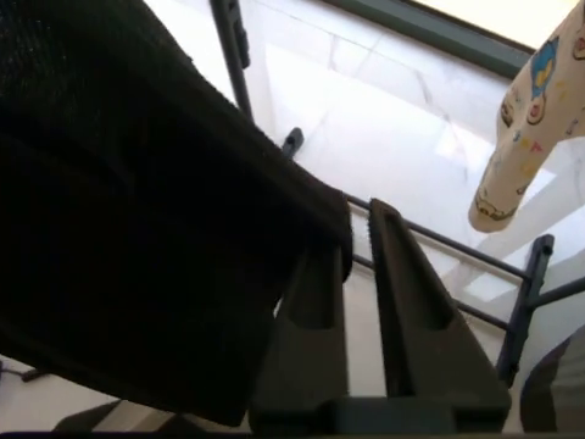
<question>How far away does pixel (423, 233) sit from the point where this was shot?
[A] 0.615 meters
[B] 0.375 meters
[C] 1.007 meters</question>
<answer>C</answer>
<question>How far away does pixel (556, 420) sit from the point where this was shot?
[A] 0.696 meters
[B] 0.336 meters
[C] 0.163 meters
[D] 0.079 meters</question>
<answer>A</answer>
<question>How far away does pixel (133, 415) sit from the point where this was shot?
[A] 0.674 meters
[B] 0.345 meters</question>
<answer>A</answer>
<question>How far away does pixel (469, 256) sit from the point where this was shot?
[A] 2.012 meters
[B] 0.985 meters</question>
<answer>B</answer>
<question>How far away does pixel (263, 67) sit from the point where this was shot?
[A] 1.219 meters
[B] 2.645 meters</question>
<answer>A</answer>
